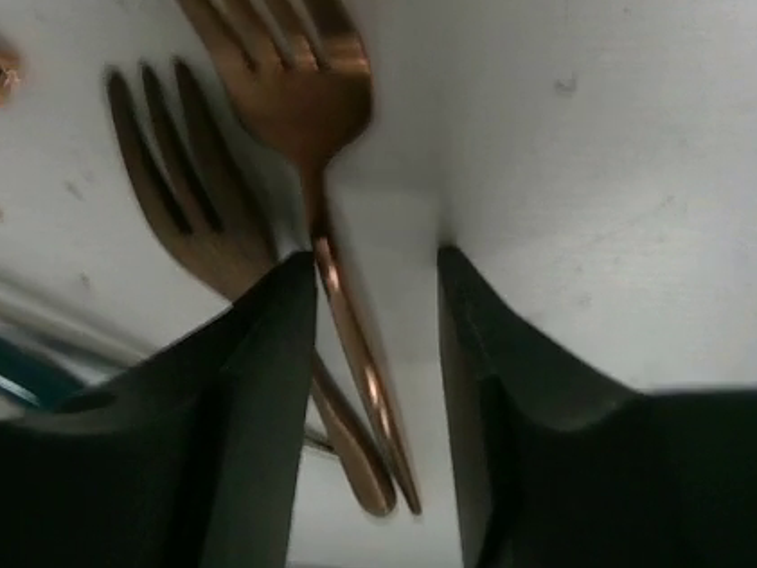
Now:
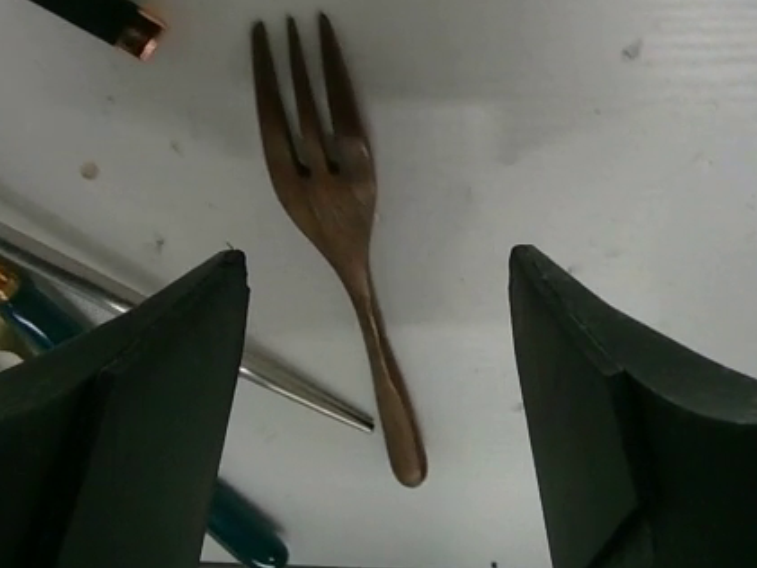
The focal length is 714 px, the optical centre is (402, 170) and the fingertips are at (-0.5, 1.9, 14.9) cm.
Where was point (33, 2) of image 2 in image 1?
out of view
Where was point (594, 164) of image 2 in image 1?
[539, 207]
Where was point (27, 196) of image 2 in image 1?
out of view
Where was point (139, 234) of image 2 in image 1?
[61, 272]
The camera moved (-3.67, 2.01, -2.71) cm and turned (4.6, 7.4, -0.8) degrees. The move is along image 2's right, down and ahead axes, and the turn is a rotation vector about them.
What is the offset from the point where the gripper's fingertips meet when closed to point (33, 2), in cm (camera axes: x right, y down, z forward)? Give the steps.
Same point in image 1: out of view, so can't triangulate
Estimated depth ≈ 13.9 cm
Right of the camera = (x − centre x) × depth / focal length = (33 − 402) × 13.9 / 714 = -7.2 cm
Down from the camera = (y − centre y) × depth / focal length = (2 − 170) × 13.9 / 714 = -3.3 cm
Offset = (right, down, depth) − fingertips = (-7.2, -3.3, 13.9) − (-0.5, 1.9, 14.9) = (-6.7, -5.2, -1.0) cm
Would closing now pinch that exact spot? no
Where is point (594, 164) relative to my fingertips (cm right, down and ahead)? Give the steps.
Same point in image 1: (539, 207)
Lens distortion: small
With the camera's turn undone = (539, 207) rotated by (-4.6, -7.4, 0.8) degrees = (445, 265)
Disparity in x = 445 − 594 = -149 px
Pixels from centre = 445 − 402 = 43 px
Depth = (focal length × move right − pixels from centre × move ahead) / disparity = (714 × (-3.67) − 43 × (-2.71)) / (-149) = (-2620.38 − (-116.53)) / (-149) = -2503.85 / (-149) = 16.8 cm
Right of the camera = (x − centre x) × depth / focal length = (594 − 402) × 16.8 / 714 = 4.5 cm
Down from the camera = (y − centre y) × depth / focal length = (164 − 170) × 16.8 / 714 = -0.1 cm
Offset = (right, down, depth) − fingertips = (4.5, -0.1, 16.8) − (-0.5, 1.9, 14.9) = (5.0, -2.0, 1.9) cm
Would closing now pinch that exact spot? no
